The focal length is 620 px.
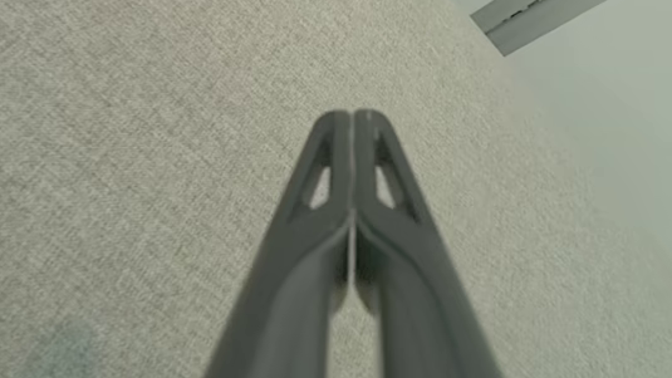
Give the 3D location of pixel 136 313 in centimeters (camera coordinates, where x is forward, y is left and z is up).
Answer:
(17.0, 5.3, -3.3)

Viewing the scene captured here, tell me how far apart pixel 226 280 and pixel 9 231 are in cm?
6.4

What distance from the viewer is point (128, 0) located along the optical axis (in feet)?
0.657

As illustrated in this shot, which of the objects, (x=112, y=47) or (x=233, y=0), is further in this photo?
(x=233, y=0)

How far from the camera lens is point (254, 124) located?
22.1 cm

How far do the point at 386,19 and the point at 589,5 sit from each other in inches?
18.60

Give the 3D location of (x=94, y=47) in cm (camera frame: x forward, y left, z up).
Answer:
(18.5, 7.5, 4.4)

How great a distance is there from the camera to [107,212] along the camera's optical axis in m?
0.172

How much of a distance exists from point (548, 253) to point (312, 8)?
18.9 centimetres

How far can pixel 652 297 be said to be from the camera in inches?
17.15

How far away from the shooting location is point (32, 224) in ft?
0.514

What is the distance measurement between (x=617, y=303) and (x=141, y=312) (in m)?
0.314

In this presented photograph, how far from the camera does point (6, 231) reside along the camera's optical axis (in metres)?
0.152

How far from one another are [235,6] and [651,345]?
0.331 metres

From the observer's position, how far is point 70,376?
15.4 cm

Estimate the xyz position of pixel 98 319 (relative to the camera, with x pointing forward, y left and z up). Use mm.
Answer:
(162, 60, -33)

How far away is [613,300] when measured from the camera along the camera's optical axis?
15.02 inches

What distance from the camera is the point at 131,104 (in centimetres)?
18.7
